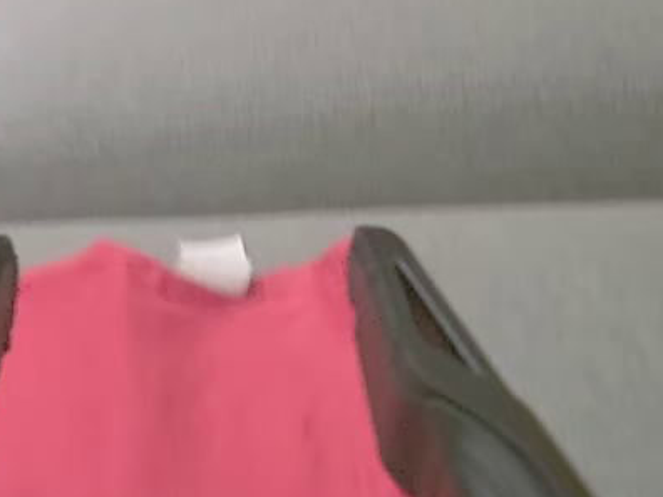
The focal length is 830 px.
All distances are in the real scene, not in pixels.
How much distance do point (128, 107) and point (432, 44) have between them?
0.168 metres

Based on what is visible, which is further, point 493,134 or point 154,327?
point 493,134

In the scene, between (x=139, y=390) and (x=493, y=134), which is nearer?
(x=139, y=390)

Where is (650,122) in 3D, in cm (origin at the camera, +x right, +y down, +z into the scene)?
(15.1, -6.2, 43.0)

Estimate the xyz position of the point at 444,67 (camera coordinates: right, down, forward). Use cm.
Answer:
(5.7, -9.3, 43.8)

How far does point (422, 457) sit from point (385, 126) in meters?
0.360

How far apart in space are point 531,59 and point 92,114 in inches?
9.23

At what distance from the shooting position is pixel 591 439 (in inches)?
9.44

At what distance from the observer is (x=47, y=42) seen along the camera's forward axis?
0.490 m

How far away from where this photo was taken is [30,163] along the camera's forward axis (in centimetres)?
45.0

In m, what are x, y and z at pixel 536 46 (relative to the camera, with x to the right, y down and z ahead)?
(0.102, -0.104, 0.441)

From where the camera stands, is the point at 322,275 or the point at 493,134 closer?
the point at 322,275

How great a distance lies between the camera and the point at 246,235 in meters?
0.336

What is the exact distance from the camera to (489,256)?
1.010ft

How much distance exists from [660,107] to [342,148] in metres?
0.151

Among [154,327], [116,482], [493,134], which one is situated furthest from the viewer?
[493,134]

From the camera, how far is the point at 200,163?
1.456 feet

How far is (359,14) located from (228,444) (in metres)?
0.299

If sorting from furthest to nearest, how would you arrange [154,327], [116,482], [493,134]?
[493,134], [154,327], [116,482]

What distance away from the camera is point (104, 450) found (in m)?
0.233

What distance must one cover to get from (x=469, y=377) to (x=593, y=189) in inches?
14.52

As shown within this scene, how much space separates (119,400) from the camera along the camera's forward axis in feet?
0.801

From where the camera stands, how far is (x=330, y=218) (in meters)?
0.345
